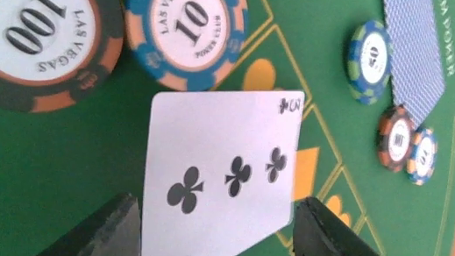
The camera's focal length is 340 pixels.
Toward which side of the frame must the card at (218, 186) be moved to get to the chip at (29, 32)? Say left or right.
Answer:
Left
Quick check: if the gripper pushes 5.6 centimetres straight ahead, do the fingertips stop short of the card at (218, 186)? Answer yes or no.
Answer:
No
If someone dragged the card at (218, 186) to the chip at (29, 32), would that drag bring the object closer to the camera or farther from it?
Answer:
Closer
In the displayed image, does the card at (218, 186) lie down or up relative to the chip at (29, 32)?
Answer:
Down
